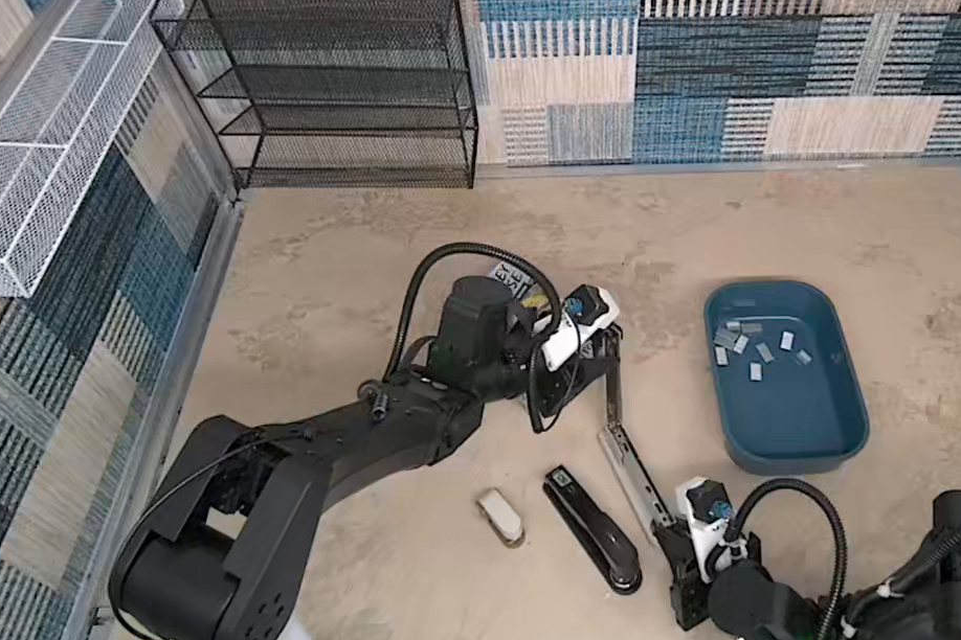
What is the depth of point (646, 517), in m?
0.880
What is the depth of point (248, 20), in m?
1.050
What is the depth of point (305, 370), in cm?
102.2
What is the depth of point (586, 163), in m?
1.271
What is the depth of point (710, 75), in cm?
115.2
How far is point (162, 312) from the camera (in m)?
1.091
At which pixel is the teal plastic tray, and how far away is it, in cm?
(790, 385), 97.9 cm
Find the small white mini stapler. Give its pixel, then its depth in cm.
(497, 510), 86.3 cm
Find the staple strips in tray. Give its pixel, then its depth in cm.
(734, 335), 103.0 cm
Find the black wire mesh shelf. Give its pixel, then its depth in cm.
(313, 69), 112.6 cm
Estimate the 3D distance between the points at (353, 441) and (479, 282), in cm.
22.9
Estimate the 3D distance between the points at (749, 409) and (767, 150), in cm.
45.6
